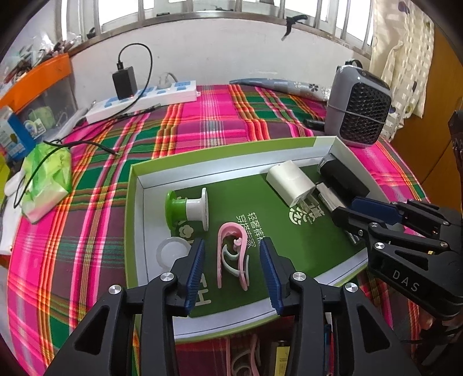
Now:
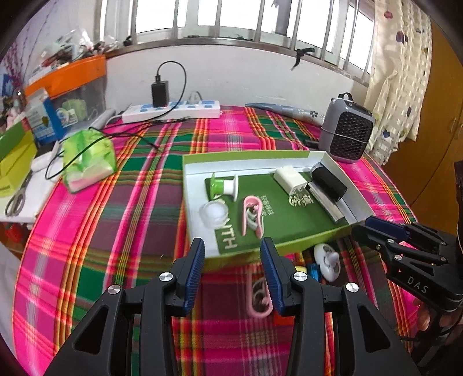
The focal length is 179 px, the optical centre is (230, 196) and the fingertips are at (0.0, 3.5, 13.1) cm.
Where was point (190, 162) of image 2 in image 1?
[146, 173]
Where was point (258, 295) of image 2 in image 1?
[241, 370]
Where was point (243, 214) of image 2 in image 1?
[217, 254]
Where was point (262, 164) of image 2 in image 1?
[251, 161]
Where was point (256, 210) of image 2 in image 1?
[237, 247]
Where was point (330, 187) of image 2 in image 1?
[347, 190]
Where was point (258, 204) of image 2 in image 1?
[240, 236]
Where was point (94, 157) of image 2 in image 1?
[47, 178]
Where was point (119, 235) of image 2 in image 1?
[74, 281]
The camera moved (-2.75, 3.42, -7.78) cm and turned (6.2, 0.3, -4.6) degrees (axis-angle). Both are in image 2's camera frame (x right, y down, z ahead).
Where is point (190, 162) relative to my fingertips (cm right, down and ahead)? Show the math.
Same point in image 1: (146, 173)
Lens distortion: too large to triangulate
Depth by eye ≈ 23.5 cm
Right of the camera ≈ -5.5 cm
Down from the camera ≈ -4.6 cm
From the fingertips = (right, down, depth) - fingertips = (-5.5, -4.6, 23.5) - (0.0, 3.5, 13.1) = (-5.5, -8.1, 10.4) cm
Between the fingers? no
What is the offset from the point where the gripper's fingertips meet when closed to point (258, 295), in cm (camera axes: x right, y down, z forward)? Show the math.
Same point in image 1: (241, 370)
Lens distortion: too large to triangulate
Depth by eye ≈ 14.0 cm
Right of the camera ≈ 2.5 cm
Down from the camera ≈ 8.8 cm
From the fingertips = (right, down, depth) - fingertips = (2.5, 8.8, 14.0) - (0.0, 3.5, 13.1) = (2.5, 5.3, 0.9) cm
Between the fingers? no
